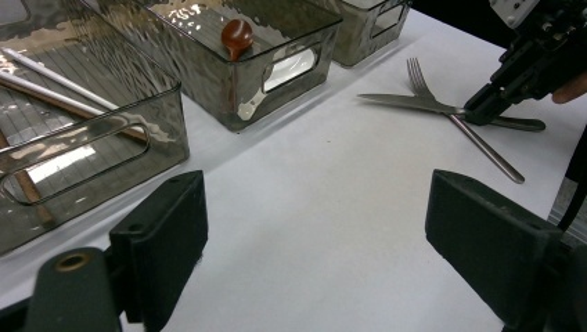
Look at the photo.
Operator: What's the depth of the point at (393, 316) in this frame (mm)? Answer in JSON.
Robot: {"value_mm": 203}
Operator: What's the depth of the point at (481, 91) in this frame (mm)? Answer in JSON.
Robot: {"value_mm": 340}
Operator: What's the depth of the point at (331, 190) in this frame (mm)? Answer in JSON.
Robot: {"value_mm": 265}
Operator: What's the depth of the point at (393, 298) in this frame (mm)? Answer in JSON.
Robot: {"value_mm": 210}
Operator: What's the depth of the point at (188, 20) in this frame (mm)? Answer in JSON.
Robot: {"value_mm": 428}
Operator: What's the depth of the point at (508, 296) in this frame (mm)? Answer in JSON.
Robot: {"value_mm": 69}
